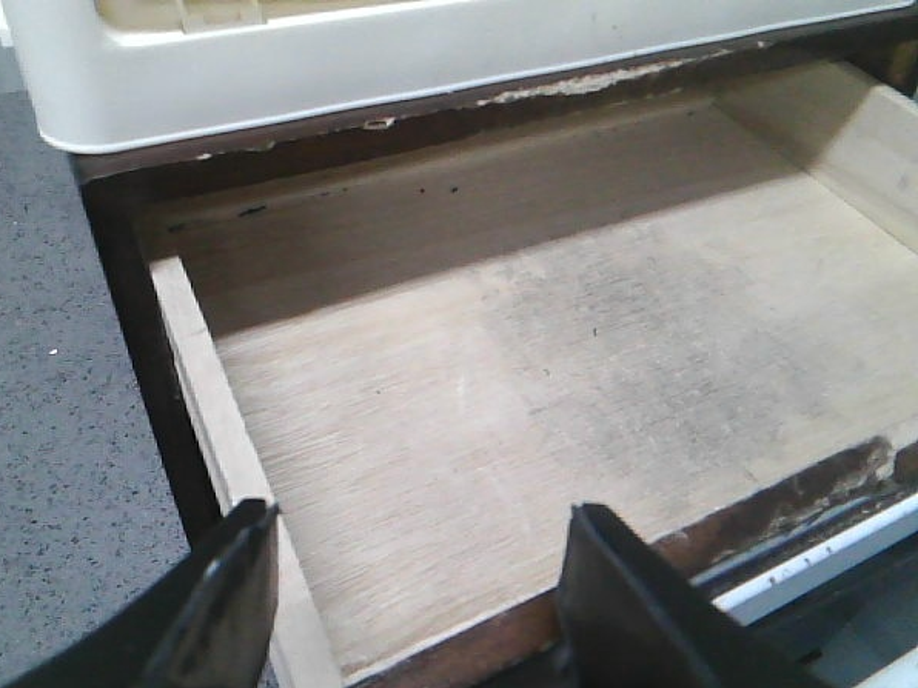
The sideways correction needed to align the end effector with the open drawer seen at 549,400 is 4.5 cm right.
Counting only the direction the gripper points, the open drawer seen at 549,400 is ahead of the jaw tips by 14.3 cm.
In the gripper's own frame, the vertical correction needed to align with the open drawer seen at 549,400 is 4.1 cm down.
